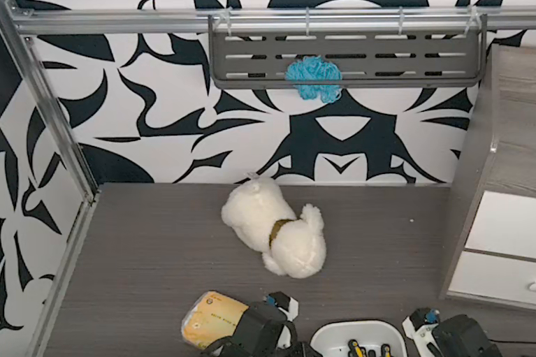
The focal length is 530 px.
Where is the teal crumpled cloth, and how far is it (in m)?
(317, 77), 0.928 m
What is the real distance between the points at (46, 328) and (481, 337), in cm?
82.6
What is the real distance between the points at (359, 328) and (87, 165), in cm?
74.3
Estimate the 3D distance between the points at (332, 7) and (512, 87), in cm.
34.9
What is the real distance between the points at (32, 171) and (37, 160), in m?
0.028
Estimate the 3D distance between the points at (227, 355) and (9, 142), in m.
0.603
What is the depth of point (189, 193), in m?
1.235
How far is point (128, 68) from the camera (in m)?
1.032
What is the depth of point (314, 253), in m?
1.010
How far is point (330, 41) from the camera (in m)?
0.961
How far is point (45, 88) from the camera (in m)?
1.033
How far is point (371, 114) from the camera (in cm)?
112.7
